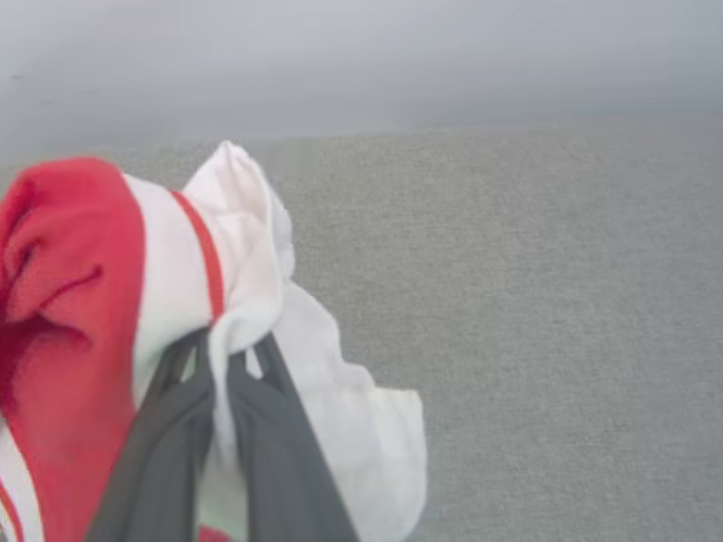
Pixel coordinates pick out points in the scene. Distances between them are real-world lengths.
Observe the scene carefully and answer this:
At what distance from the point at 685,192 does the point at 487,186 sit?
0.438ft

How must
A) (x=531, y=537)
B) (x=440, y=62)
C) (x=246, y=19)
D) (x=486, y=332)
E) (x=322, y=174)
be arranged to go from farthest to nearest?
(x=440, y=62)
(x=246, y=19)
(x=322, y=174)
(x=486, y=332)
(x=531, y=537)

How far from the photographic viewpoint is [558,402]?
11.87 inches

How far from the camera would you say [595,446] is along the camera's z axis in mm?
294

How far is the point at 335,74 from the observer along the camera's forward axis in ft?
1.635

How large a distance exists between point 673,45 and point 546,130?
23.8 cm

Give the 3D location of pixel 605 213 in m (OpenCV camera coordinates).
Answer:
(0.153, -0.037, 0.378)

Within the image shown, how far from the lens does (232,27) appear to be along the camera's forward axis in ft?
1.405

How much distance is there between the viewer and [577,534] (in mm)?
271

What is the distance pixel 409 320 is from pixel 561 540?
12.5cm

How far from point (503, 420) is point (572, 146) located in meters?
0.219

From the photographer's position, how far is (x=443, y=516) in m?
0.262

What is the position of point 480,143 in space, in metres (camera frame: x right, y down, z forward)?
(0.082, -0.091, 0.403)

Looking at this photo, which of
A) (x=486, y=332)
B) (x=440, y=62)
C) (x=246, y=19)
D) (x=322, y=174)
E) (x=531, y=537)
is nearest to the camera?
(x=531, y=537)

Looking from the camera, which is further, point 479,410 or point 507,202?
point 507,202

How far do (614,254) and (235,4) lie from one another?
0.325m

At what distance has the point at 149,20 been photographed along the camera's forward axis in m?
0.402

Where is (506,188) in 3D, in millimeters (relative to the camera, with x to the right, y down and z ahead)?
(93, -54, 378)

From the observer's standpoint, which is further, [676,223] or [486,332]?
[676,223]

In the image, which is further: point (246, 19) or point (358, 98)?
point (358, 98)

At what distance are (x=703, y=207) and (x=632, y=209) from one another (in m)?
0.050

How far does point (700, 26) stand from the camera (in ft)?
1.785

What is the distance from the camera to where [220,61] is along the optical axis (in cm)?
45.4
